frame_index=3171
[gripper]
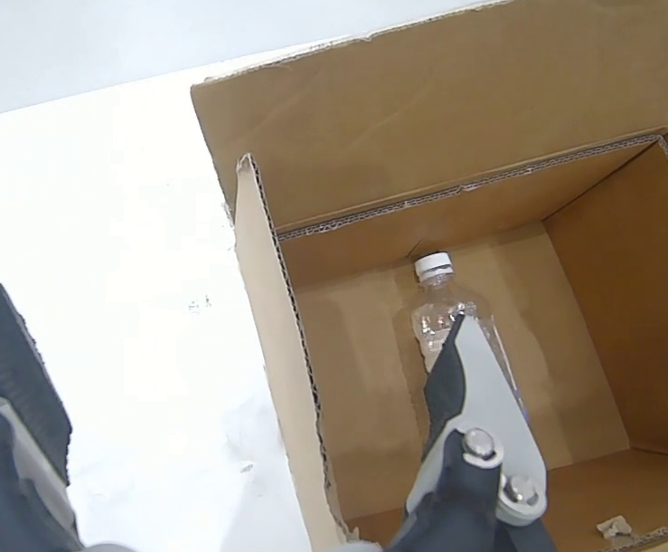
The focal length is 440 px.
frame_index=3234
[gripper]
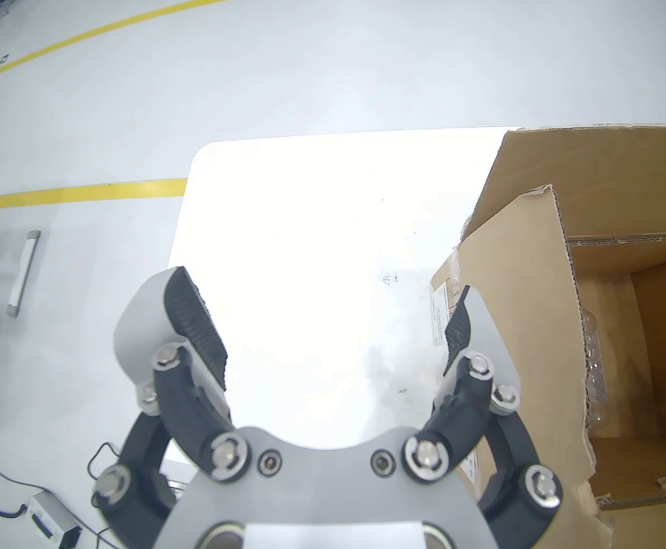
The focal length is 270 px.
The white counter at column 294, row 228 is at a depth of 47.3 centimetres.
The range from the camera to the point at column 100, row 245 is 130.6 centimetres.
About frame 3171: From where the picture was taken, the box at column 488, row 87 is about 23.9 centimetres away.
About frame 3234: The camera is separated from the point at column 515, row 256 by 17.3 centimetres.
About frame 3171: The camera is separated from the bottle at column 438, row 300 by 43.5 centimetres.
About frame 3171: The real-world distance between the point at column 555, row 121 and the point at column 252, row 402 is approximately 32.3 centimetres.
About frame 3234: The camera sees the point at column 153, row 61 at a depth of 155.8 centimetres.
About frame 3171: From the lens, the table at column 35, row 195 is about 43.8 centimetres away.
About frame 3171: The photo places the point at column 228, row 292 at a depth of 43.6 centimetres.
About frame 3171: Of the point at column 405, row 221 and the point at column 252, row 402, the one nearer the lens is the point at column 405, row 221.
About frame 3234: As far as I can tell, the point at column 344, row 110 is 127.8 centimetres from the camera.
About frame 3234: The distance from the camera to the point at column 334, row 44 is 138.4 centimetres.
